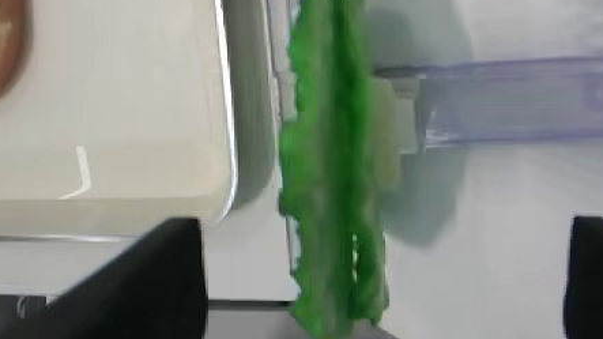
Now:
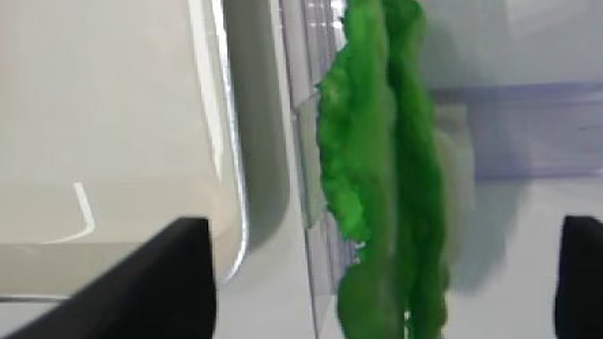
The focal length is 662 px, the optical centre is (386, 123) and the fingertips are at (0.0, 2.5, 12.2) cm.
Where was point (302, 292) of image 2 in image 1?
[285, 245]
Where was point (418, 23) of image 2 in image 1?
out of view
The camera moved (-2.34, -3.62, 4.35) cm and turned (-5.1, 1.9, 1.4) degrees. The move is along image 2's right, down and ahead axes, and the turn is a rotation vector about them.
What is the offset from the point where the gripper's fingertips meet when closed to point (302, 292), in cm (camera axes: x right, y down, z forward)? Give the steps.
Same point in image 1: (285, 245)
Lens distortion: small
With the camera's turn undone = (285, 245) rotated by (5.1, -1.9, -1.4) degrees = (266, 188)
Shift in y = 188 - 292 = -104 px
Pixels from centre = 188 - 123 = 65 px
Depth = (focal length · move down - pixels from centre · move ahead) / shift = (662 · (-3.62) - 65 · 4.35) / (-104) = (-2396.44 - 282.75) / (-104) = -2679.19 / (-104) = 25.8 cm
Right of the camera = (x - centre x) · depth / focal length = (302 - 386) · 25.8 / 662 = -3.3 cm
Down from the camera = (y - centre y) · depth / focal length = (292 - 123) · 25.8 / 662 = 6.6 cm
From the fingertips = (right, down, depth) - fingertips = (-3.3, 6.6, 25.8) - (0.0, 2.5, 12.2) = (-3.3, 4.1, 13.6) cm
Is that point where the fingertips would close? no
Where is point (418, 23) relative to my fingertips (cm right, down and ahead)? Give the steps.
Same point in image 1: out of view, so can't triangulate
Depth ≈ 15.2 cm
Right of the camera = (x - centre x) · depth / focal length = (418 - 386) · 15.2 / 662 = 0.7 cm
Down from the camera = (y - centre y) · depth / focal length = (23 - 123) · 15.2 / 662 = -2.3 cm
From the fingertips = (right, down, depth) - fingertips = (0.7, -2.3, 15.2) - (0.0, 2.5, 12.2) = (0.7, -4.8, 3.0) cm
Is that point where the fingertips would close? no
